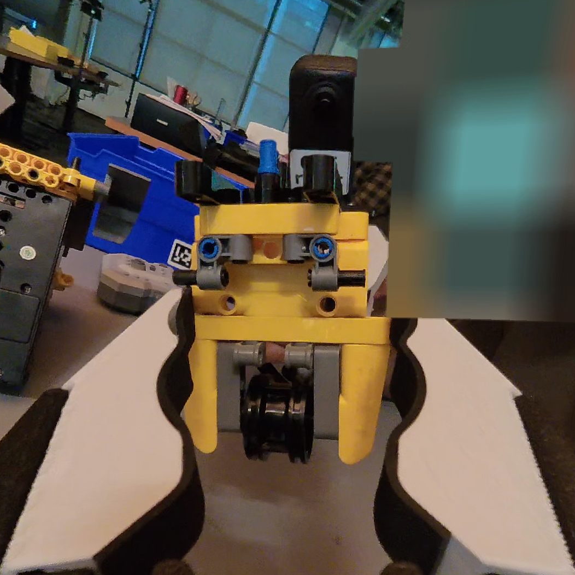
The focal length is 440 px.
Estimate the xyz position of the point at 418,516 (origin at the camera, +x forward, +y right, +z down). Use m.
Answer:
(0.063, 0.020, 0.036)

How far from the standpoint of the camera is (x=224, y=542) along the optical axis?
20.6 cm

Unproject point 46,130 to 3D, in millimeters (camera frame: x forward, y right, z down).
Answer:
(4058, -2092, -1308)

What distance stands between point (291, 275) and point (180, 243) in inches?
14.52

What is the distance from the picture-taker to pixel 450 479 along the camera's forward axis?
7.0cm

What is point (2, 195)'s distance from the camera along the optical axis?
238 mm

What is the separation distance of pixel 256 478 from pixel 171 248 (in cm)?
29.1

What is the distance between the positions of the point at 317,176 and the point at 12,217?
0.641 ft

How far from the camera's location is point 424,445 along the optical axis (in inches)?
3.00

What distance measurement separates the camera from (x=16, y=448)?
76mm

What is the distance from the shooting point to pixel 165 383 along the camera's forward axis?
0.093 metres

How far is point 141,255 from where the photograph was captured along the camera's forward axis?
483 millimetres

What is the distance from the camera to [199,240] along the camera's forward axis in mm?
124

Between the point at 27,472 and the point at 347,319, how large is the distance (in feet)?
0.280

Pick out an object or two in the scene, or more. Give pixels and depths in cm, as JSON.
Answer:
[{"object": "black wheel", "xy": [278, 421], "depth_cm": 12.5}]
